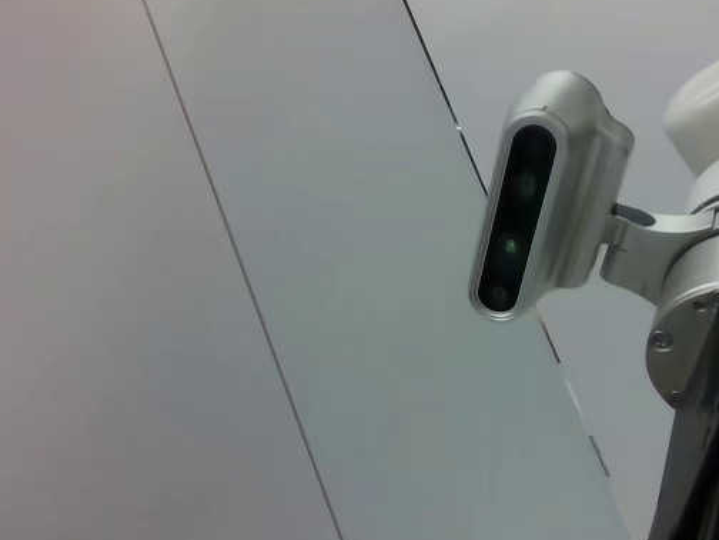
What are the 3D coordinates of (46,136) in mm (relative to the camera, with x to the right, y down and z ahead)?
(-181, -77, 506)

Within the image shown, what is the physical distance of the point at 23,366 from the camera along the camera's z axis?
44.3cm

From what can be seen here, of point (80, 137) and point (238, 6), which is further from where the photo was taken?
point (238, 6)

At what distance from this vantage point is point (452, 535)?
634mm

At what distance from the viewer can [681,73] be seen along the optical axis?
2.537ft

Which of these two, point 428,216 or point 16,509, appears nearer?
point 16,509

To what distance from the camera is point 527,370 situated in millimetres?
805

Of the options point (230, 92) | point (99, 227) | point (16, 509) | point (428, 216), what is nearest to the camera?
point (16, 509)

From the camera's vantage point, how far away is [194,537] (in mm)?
476

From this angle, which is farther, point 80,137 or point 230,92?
point 230,92

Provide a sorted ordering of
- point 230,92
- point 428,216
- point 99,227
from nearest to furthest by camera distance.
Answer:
point 99,227 < point 230,92 < point 428,216

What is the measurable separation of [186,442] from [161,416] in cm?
2.1

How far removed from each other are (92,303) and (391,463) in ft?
0.809

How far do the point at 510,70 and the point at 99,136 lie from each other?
439mm

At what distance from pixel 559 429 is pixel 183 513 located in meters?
0.436

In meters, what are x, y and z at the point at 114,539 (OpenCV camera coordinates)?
(-0.126, 0.138, 0.442)

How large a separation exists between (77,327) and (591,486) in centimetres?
52.7

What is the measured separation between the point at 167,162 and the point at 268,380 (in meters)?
0.157

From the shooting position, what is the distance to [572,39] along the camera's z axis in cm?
80.7

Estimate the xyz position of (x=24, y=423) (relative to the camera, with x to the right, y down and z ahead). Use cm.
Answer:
(-16.7, 7.7, 43.2)

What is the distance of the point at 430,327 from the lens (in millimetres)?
714

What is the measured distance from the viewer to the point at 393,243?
2.355 feet

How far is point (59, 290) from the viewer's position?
0.474 m
